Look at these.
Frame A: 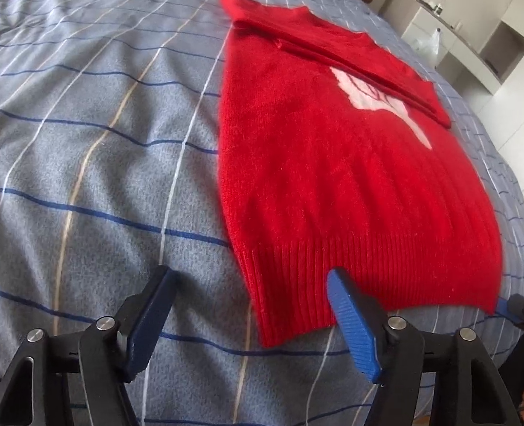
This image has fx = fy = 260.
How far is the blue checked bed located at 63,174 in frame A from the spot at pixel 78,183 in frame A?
About 1.2 centimetres.
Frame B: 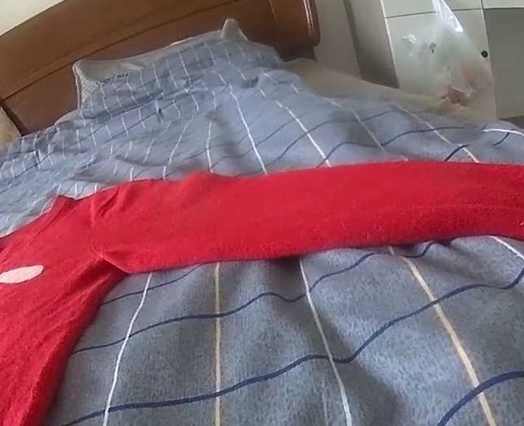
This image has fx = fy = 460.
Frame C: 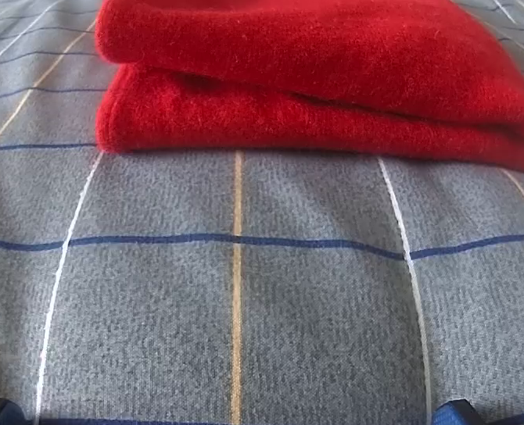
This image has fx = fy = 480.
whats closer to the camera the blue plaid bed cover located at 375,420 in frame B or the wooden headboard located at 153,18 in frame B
I'd say the blue plaid bed cover.
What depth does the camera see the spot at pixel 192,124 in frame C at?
15.8 centimetres, roughly.
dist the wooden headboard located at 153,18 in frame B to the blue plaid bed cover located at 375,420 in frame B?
Estimated: 185.1 centimetres.
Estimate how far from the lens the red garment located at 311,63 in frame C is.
15.1 centimetres, roughly.
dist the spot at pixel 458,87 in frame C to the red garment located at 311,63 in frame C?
My estimate is 5.3 centimetres.
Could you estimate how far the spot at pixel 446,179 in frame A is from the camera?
Around 20.1 centimetres.
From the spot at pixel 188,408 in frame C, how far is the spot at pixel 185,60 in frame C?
Approximately 10.6 centimetres.
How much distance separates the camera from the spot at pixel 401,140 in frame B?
Approximately 34.4 centimetres.
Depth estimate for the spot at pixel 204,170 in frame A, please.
I'd estimate 13.2 centimetres.
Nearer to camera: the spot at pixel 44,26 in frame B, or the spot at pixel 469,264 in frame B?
The nearer one is the spot at pixel 469,264 in frame B.
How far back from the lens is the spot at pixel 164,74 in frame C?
Roughly 16.5 centimetres.
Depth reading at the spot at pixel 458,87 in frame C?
Approximately 15.6 centimetres.
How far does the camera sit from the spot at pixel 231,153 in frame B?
46.0 centimetres.
